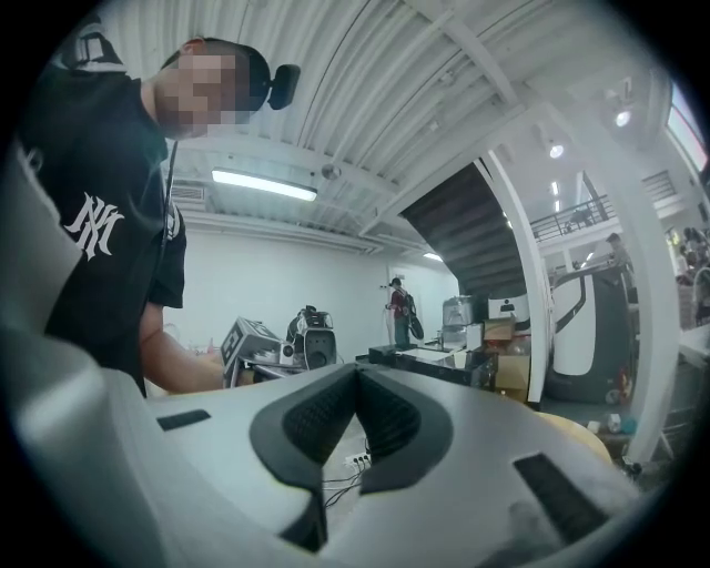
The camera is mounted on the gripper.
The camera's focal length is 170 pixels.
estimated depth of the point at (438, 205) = 2.10m
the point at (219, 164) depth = 1.40m
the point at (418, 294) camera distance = 4.24m
